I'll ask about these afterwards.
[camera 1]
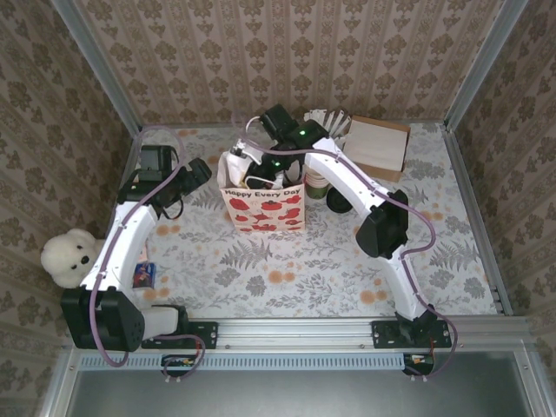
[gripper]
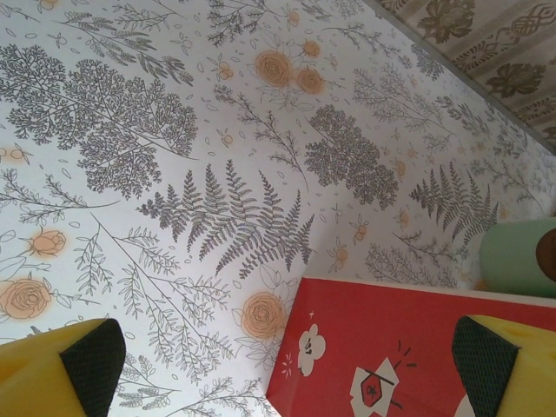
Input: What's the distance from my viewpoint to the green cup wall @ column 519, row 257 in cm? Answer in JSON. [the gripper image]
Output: {"result_cm": 38}
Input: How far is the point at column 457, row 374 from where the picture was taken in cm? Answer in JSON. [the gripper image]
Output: {"result_cm": 15}
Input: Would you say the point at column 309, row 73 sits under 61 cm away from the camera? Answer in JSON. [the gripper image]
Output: {"result": true}
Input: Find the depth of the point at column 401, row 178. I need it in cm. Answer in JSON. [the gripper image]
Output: {"result_cm": 39}
